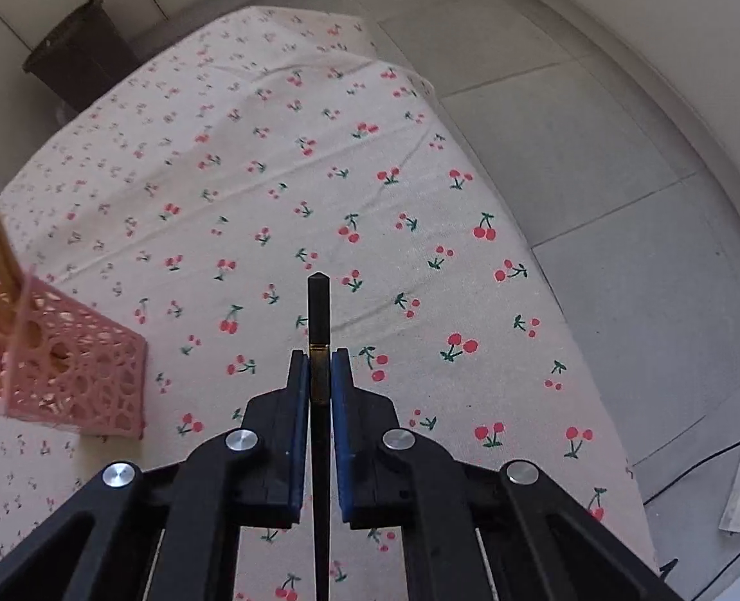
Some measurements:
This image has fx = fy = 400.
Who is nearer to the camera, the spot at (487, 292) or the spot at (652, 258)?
the spot at (487, 292)
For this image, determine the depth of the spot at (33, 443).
21 cm
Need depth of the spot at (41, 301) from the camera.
14 cm
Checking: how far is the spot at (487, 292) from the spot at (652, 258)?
39 cm
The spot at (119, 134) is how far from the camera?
31 cm
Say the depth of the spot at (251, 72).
28 cm
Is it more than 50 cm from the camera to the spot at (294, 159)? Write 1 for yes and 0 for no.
0
